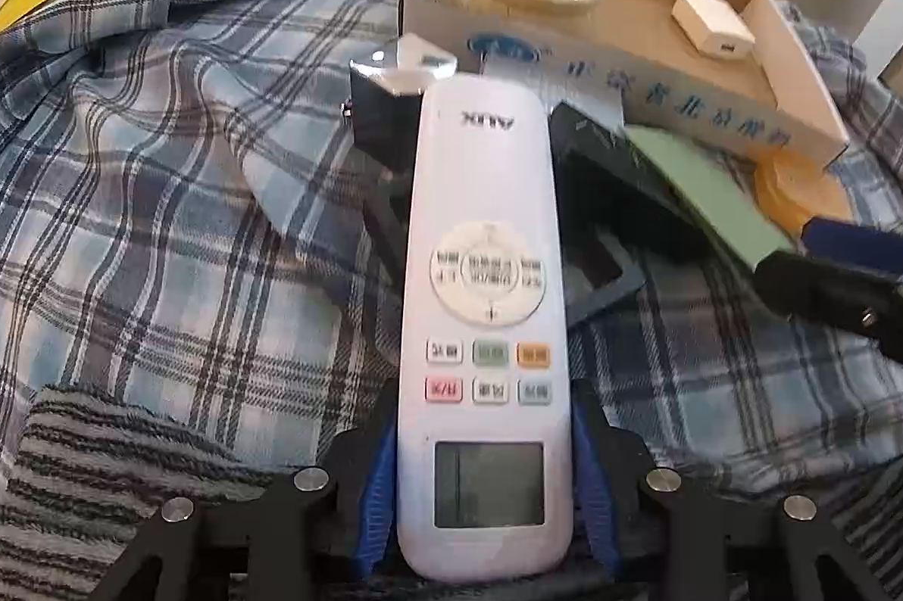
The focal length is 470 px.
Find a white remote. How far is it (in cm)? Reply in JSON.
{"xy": [483, 397], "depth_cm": 10.1}
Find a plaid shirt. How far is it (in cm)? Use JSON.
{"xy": [126, 202], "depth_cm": 14.0}
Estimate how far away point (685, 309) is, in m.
0.166
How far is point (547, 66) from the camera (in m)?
0.189
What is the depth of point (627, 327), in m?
0.158
